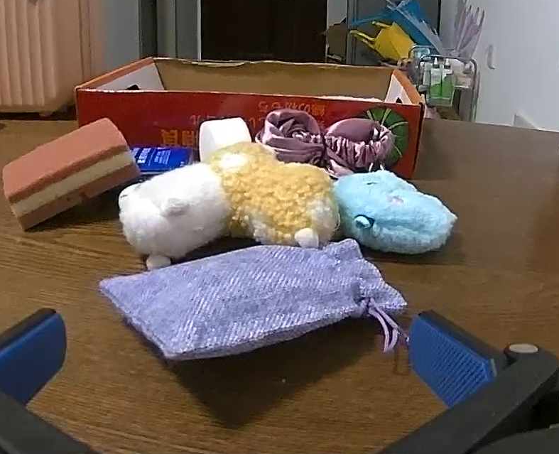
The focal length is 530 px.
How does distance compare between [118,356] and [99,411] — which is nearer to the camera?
[99,411]

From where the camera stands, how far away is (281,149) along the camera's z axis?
1.352 ft

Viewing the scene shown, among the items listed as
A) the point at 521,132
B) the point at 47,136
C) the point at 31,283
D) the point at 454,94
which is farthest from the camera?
the point at 454,94

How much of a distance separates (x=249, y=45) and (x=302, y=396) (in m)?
4.93

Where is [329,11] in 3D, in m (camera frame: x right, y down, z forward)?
(0.490, -1.978, 4.606)

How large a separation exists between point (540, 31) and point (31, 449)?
62.18 inches

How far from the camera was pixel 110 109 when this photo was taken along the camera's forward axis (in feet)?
1.56

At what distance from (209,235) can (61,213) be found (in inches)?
5.40

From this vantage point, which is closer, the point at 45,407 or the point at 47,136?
the point at 45,407

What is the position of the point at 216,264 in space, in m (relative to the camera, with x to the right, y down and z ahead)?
(-0.030, 0.018, 0.251)

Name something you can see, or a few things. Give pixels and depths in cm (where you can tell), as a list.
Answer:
- red box (180,104): 46.7 cm
- sponge (72,170): 35.6 cm
- white roll (224,133)
- blue plush (393,222): 32.7 cm
- purple pouch (249,303): 22.7 cm
- plush toy (231,206): 33.0 cm

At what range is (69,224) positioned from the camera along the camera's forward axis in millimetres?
369

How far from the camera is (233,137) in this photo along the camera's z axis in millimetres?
398

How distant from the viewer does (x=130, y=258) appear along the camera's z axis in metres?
0.33

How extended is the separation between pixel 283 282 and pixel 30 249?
0.631ft

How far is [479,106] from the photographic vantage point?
1974 mm

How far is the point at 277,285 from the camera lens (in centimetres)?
24.1

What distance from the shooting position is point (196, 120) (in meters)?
0.47
